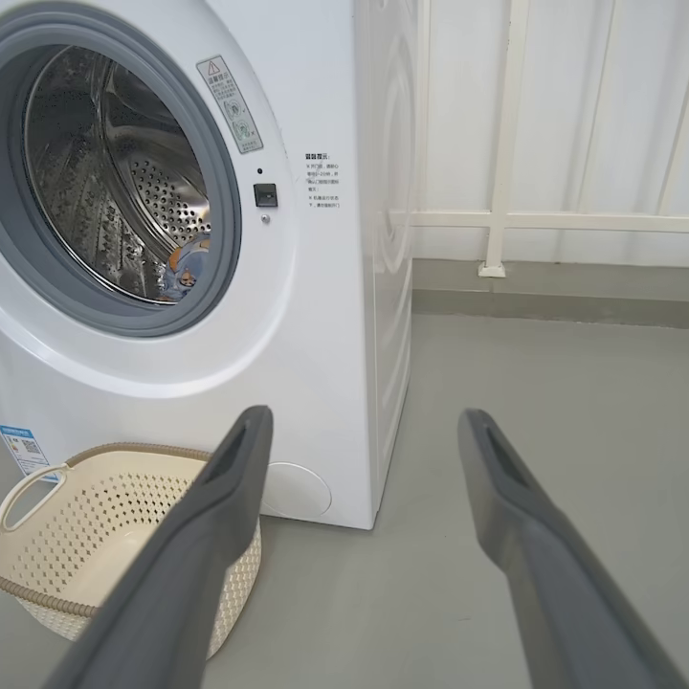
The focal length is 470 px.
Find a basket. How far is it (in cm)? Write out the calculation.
Pixel: (55, 558)
Opposite edges: (18, 600), (133, 443)
Size in the image = sqrt((133 - 18)**2 + (600 - 443)**2) = 195 px
Actual size ~ 22.1 cm
Depth = focal length * actual size / size in the image = 470 * 22.1 / 195 = 53.3 cm
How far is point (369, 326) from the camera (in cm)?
48.4
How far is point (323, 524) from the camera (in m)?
0.648
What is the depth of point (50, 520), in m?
0.564
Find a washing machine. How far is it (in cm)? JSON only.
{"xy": [85, 185], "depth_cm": 72.0}
